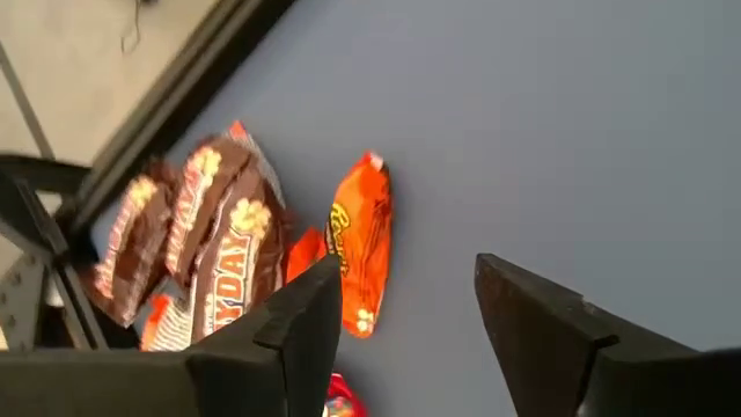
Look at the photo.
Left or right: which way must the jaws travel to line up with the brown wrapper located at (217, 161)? left
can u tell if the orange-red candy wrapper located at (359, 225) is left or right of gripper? left
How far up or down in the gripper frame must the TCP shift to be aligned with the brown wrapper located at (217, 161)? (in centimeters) 1.7 up
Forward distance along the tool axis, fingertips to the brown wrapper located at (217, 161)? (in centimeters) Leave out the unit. 7.9
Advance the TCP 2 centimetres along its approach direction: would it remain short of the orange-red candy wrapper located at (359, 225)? Yes.
